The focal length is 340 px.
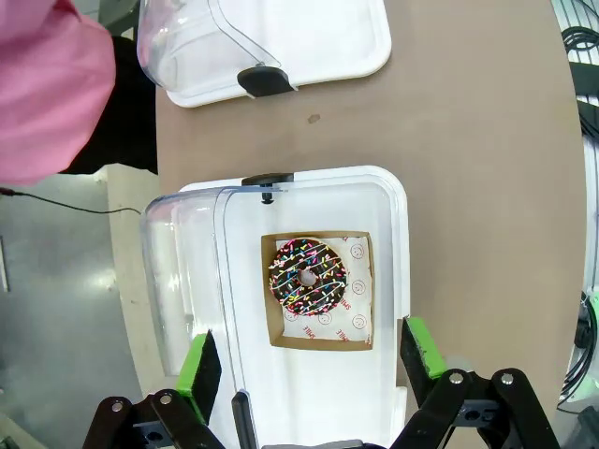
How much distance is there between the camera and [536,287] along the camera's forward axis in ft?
1.155

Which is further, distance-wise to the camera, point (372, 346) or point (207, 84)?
point (372, 346)

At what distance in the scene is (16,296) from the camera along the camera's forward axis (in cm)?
209.9

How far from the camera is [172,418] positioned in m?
0.080

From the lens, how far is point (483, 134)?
35.1 cm

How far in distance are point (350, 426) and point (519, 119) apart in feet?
1.547

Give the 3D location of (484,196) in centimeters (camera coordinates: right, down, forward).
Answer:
(21.9, -3.8, 36.0)

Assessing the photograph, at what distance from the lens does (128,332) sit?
170.1 cm

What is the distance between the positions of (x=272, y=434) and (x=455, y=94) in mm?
548

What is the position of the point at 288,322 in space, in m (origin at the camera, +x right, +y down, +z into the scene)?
(-0.014, 0.120, 0.425)

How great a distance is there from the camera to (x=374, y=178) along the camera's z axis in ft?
1.200

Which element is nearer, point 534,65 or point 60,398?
point 534,65

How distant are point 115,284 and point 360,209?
5.707 feet

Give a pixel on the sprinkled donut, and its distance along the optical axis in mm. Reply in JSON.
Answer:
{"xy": [308, 276], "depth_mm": 380}

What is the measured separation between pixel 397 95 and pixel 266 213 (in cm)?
21.7

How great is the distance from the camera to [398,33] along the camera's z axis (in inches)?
14.16

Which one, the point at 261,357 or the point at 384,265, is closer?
the point at 384,265

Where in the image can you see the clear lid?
(192, 281)

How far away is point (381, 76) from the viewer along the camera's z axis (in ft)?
1.225
